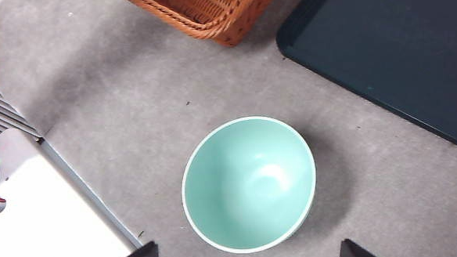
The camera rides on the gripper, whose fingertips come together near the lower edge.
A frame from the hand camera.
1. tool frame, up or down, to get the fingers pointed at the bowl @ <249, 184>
Down.
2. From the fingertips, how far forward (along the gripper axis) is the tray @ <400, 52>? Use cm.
Approx. 25.7 centimetres.
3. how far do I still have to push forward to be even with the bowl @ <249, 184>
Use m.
Approx. 0.216 metres.
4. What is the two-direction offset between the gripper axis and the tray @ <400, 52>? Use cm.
Right 14.6 centimetres; up 5.2 centimetres.
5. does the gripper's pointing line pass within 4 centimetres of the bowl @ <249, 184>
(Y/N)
N.
